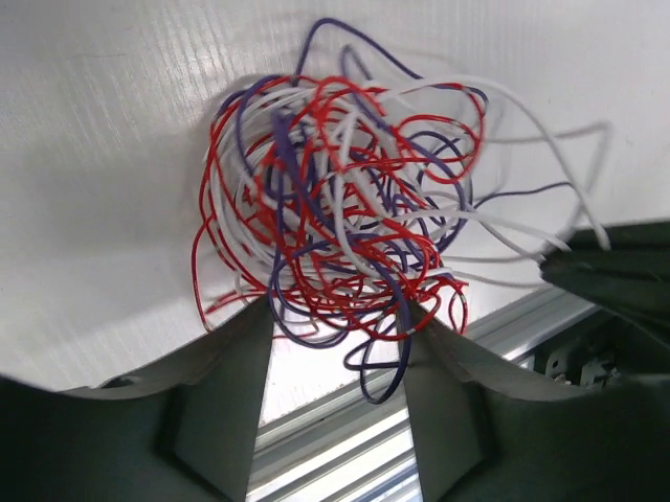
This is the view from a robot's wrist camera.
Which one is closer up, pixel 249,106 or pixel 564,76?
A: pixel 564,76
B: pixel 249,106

B

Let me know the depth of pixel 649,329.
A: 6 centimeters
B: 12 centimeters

B

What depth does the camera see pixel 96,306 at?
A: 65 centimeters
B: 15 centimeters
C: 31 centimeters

B

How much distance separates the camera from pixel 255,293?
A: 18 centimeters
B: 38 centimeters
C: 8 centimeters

A

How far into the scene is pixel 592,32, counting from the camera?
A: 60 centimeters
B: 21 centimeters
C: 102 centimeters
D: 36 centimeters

B

